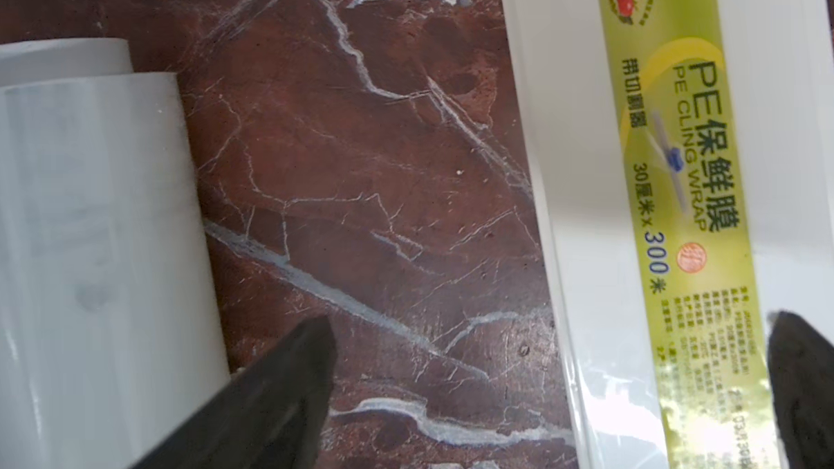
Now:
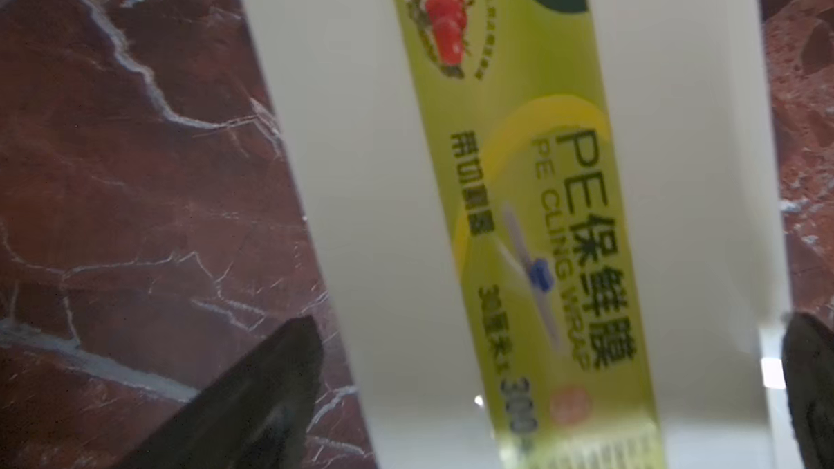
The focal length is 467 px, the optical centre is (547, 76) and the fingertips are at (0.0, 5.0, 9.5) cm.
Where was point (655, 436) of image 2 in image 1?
[751, 287]
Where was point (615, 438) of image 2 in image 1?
[723, 287]
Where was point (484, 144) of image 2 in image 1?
[642, 67]
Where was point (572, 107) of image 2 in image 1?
[700, 46]
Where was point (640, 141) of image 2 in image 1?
[746, 73]
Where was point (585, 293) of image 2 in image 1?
[704, 174]
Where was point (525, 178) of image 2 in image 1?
[668, 92]
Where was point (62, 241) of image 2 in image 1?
[287, 178]
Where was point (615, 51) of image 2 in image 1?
[730, 11]
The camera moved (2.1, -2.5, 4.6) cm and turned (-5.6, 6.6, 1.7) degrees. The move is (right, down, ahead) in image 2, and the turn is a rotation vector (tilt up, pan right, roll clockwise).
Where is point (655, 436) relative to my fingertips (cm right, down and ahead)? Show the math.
Match in image 1: (751, 287)
Lens distortion: small
Corrected for the turn = (751, 287) rotated by (5.6, -6.6, -1.7) degrees = (689, 222)
Parallax in y = 222 - 436 = -214 px
Pixels from centre = 222 - 76 = 146 px
Depth = (focal length × move down - pixels from centre × move ahead) / parallax = (467 × (-2.5) - 146 × 4.6) / (-214) = (-1167.5 - 671.6) / (-214) = -1839.1 / (-214) = 8.6 cm
Right of the camera ≈ 2.0 cm
Down from the camera ≈ 6.2 cm
From the fingertips = (right, down, depth) - fingertips = (2.0, 6.2, 8.6) - (0.0, 5.0, 9.5) = (2.0, 1.2, -0.9) cm
Between the fingers? yes
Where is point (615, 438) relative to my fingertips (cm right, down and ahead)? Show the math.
Match in image 1: (723, 287)
Lens distortion: small
Corrected for the turn = (723, 287) rotated by (5.6, -6.6, -1.7) degrees = (664, 224)
Parallax in y = 224 - 438 = -214 px
Pixels from centre = 224 - 76 = 148 px
Depth = (focal length × move down - pixels from centre × move ahead) / parallax = (467 × (-2.5) - 148 × 4.6) / (-214) = (-1167.5 - 680.8) / (-214) = -1848.3 / (-214) = 8.6 cm
Right of the camera ≈ 1.3 cm
Down from the camera ≈ 6.3 cm
From the fingertips = (right, down, depth) - fingertips = (1.3, 6.3, 8.6) - (0.0, 5.0, 9.5) = (1.3, 1.3, -0.9) cm
Between the fingers? yes
